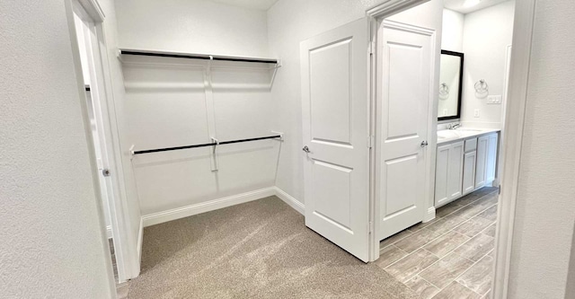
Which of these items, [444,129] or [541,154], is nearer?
[541,154]

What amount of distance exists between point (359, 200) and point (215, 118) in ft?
6.79

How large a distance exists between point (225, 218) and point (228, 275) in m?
1.08

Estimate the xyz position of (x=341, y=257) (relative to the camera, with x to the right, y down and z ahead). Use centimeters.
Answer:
(48, 96, 223)

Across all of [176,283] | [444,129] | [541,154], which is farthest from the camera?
[444,129]

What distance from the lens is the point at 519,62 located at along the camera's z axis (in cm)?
107

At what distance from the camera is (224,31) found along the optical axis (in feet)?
10.3

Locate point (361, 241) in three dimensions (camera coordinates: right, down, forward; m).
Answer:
(0.63, 0.79, 2.14)

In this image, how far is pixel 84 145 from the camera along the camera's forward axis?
43.1 inches

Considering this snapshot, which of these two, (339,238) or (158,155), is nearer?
(339,238)

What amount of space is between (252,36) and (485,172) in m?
3.75

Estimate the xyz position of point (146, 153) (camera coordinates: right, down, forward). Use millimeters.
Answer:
(-1608, 51, 2871)

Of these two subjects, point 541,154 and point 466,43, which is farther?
point 466,43

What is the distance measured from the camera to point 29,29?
688mm

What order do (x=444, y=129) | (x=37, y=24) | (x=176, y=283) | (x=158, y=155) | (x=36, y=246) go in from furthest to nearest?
(x=444, y=129), (x=158, y=155), (x=176, y=283), (x=37, y=24), (x=36, y=246)

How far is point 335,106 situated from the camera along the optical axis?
2.22 m

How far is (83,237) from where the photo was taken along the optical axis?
3.15 feet

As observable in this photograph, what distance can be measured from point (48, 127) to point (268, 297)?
165 centimetres

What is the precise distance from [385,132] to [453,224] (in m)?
1.40

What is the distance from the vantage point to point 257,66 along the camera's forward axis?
3385 mm

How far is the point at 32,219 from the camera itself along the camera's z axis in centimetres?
62

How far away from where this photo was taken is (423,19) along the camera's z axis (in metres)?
2.46

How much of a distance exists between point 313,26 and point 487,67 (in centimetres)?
291
